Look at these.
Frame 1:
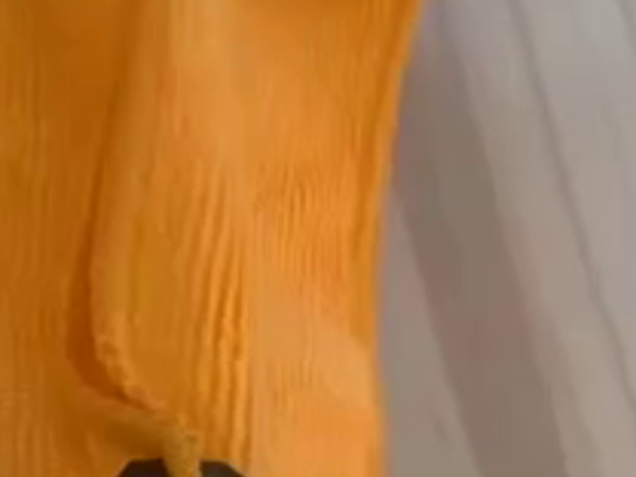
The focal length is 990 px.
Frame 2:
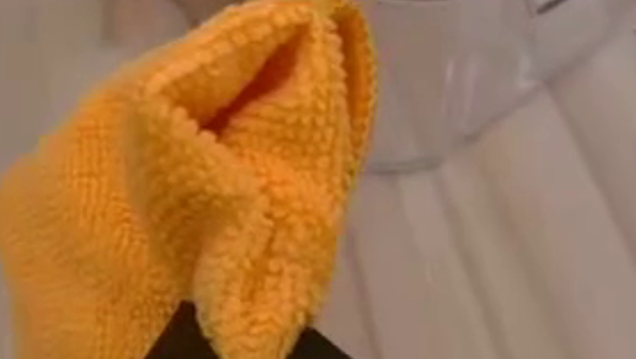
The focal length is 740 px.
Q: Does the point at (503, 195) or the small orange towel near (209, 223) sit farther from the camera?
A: The point at (503, 195).
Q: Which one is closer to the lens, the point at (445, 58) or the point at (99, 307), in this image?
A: The point at (99, 307).
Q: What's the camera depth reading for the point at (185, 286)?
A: 10.8 centimetres.
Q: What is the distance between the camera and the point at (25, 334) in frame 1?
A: 15.0 centimetres.
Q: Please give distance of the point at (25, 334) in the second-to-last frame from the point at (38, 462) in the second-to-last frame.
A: 2.1 centimetres.
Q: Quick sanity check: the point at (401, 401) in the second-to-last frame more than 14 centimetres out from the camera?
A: Yep.
